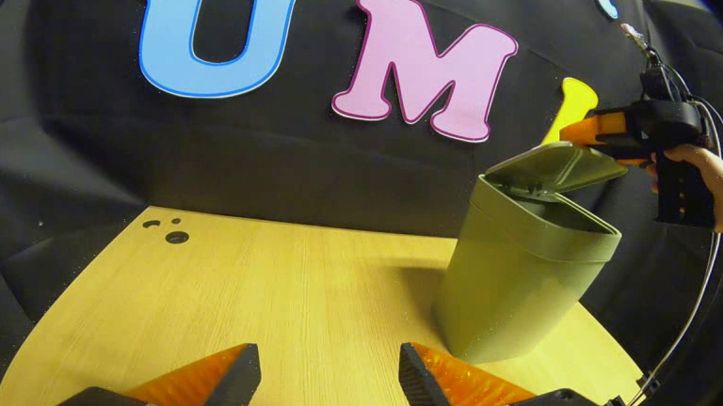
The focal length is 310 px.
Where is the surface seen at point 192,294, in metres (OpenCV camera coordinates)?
(-0.280, 0.175, 0.426)

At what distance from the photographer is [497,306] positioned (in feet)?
1.17

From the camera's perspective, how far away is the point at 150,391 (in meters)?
0.07

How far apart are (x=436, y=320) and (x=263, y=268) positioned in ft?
1.14

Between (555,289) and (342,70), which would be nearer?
(555,289)

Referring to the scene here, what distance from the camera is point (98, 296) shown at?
33.7 centimetres

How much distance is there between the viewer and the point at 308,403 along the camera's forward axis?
29.1 centimetres

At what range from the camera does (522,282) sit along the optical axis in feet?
1.08

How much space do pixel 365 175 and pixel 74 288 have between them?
0.64m

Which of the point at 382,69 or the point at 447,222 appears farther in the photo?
the point at 447,222

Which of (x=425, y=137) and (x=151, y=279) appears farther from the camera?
(x=425, y=137)

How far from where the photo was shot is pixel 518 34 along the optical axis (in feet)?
1.64

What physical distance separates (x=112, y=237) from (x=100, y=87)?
381 millimetres

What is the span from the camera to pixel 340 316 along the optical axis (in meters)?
0.47

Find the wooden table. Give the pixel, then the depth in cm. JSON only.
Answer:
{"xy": [287, 310], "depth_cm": 45.5}

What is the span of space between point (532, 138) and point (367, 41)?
1.476ft

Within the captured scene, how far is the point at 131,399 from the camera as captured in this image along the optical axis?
0.188 feet

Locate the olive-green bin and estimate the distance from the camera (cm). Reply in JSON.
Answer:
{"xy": [518, 282], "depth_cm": 33.1}

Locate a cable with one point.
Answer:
(692, 310)

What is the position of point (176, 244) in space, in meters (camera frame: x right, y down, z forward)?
(-0.388, 0.099, 0.544)
